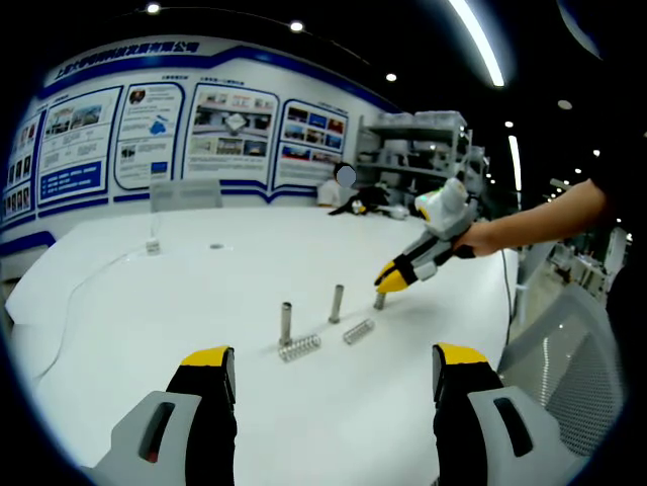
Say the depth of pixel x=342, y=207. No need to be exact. about 4 feet
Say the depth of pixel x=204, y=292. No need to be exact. about 1 foot
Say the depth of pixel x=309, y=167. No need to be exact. about 8 feet
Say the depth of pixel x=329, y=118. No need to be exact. about 8 feet
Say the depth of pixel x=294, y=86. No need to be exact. about 6 feet
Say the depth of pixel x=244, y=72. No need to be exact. about 5 feet
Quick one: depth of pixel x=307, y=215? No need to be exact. about 3 feet
